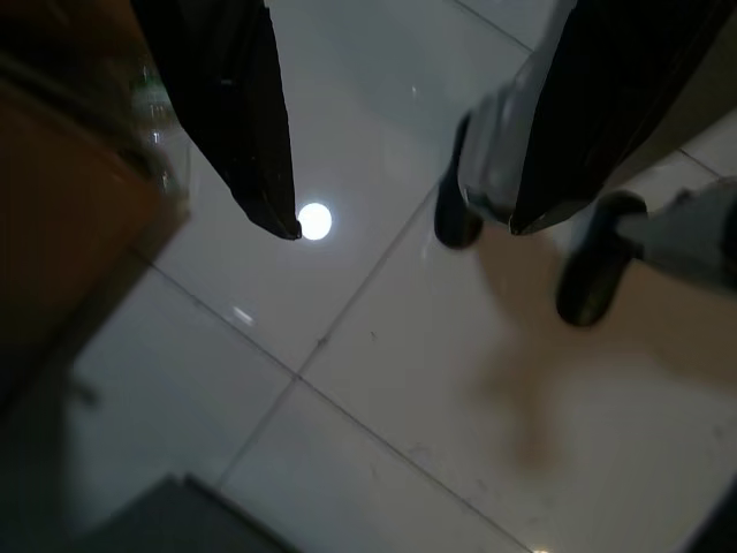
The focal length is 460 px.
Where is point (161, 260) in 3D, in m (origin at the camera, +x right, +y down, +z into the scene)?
(-0.302, -0.034, 0.663)

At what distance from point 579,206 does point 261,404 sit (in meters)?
0.614

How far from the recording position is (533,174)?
0.098 meters

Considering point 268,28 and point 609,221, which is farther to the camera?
point 609,221

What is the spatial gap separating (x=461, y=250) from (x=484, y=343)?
0.426 feet

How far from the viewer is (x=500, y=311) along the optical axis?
2.015 ft

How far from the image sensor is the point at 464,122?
616mm

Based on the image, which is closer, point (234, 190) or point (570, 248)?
point (234, 190)

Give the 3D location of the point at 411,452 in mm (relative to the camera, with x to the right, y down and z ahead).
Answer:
(58, 228, 619)

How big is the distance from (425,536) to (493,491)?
11.0 centimetres

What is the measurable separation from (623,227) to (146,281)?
2.061 feet

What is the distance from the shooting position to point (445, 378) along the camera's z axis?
0.618m

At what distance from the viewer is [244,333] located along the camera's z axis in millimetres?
648

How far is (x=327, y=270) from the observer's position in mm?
638

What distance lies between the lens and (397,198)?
2.068 feet

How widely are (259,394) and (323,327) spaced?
13.1cm

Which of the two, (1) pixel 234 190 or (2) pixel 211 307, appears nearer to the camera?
(1) pixel 234 190

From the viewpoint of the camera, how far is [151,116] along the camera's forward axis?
0.639m

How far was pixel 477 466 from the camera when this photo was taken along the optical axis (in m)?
0.615

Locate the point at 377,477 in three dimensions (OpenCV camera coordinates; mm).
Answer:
(11, 263, 621)
